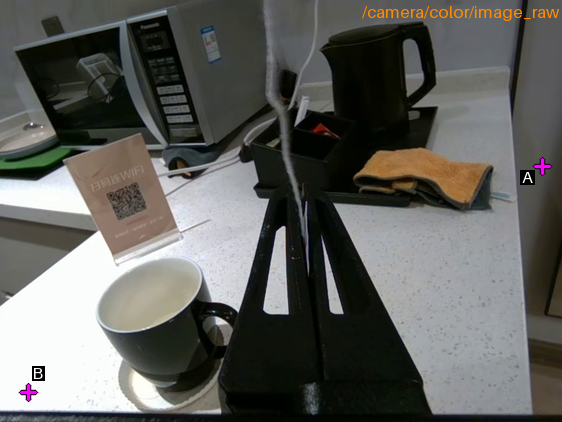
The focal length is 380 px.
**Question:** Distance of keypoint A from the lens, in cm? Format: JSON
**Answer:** {"value_cm": 88.5}

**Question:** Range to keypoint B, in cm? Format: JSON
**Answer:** {"value_cm": 37.2}

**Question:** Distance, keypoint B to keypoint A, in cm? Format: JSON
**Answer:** {"value_cm": 102.5}

